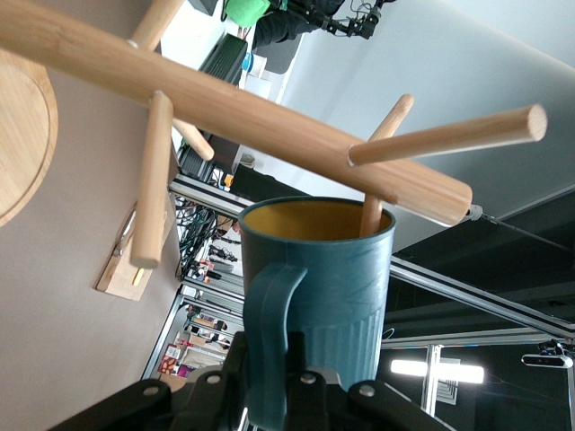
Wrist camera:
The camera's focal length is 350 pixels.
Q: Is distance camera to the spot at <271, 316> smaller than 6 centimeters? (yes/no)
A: no
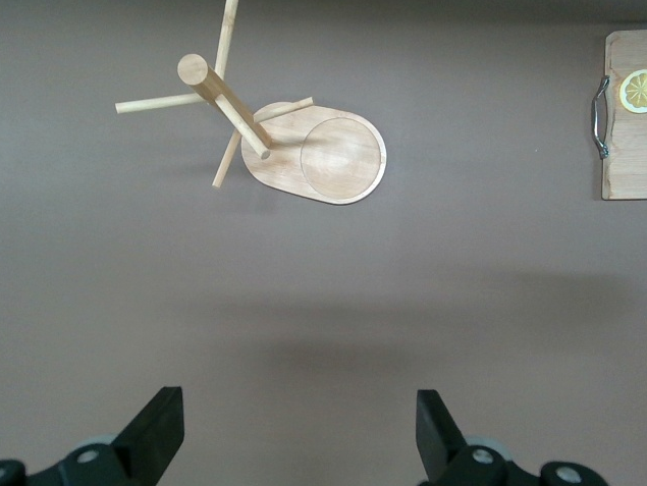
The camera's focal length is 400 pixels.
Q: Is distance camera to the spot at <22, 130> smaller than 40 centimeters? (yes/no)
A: no
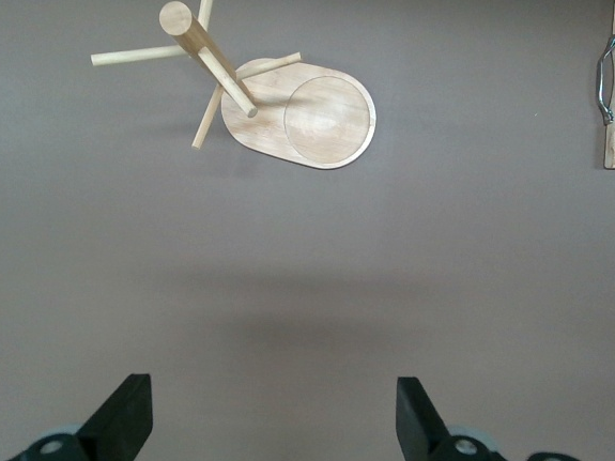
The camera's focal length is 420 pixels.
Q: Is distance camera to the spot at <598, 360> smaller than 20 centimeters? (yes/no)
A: no
